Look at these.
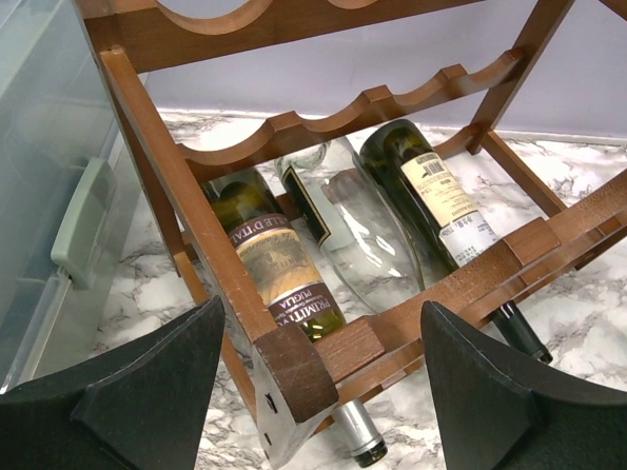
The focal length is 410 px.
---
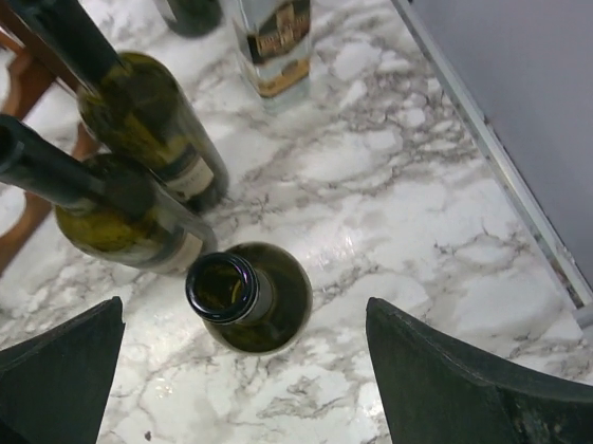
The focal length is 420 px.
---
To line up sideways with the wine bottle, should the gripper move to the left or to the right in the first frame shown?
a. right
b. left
a
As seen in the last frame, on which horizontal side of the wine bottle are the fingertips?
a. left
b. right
b
